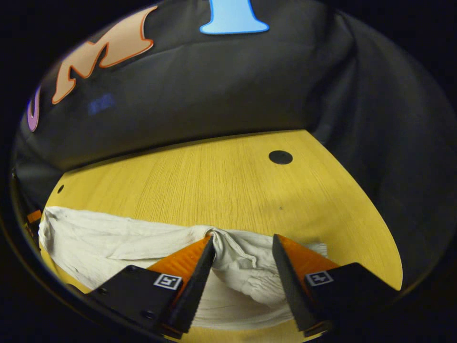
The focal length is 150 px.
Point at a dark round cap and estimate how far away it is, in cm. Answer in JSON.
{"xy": [280, 156], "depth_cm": 34.4}
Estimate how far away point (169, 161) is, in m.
0.335
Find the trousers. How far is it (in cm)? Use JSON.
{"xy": [135, 243], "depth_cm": 17.1}
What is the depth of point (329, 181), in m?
0.281
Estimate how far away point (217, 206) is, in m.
0.241
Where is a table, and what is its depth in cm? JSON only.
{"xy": [222, 181], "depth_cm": 28.5}
